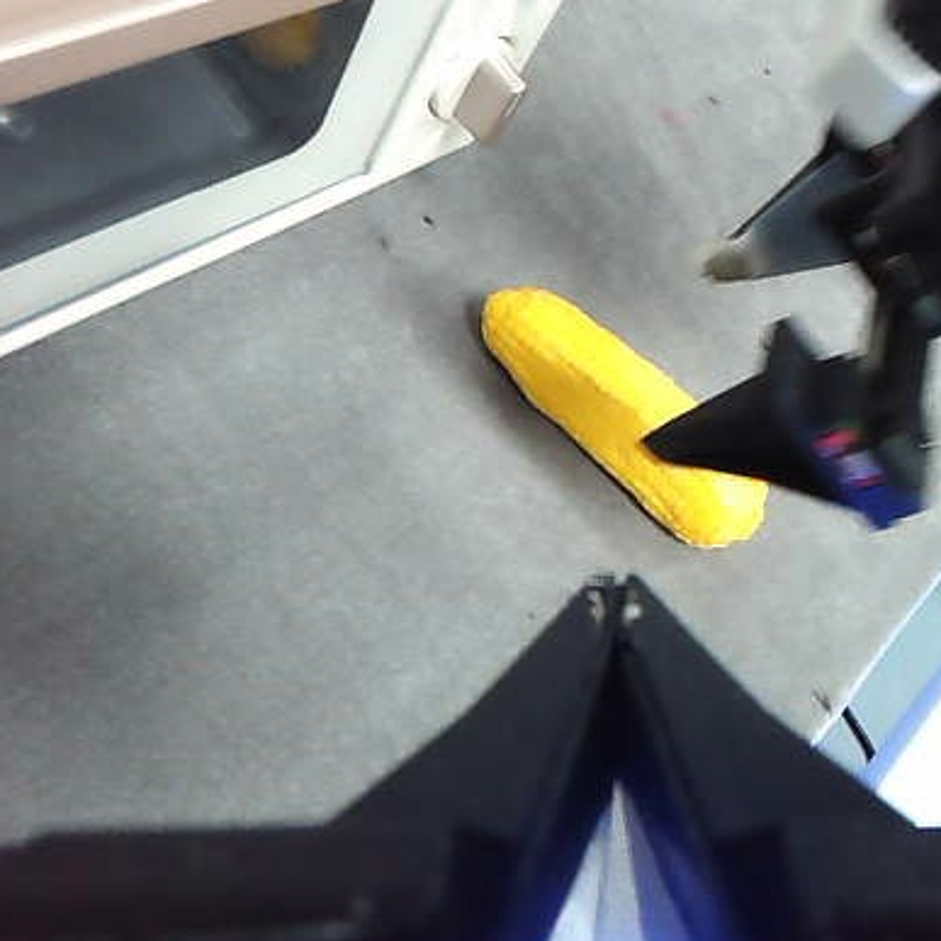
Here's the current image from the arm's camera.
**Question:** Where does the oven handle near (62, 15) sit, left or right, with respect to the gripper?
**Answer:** left

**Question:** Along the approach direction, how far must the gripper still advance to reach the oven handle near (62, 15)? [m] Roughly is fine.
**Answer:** 0.09

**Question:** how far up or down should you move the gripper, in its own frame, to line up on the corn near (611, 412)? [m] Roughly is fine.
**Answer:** down by 0.08

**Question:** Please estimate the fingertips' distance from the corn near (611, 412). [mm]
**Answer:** 288

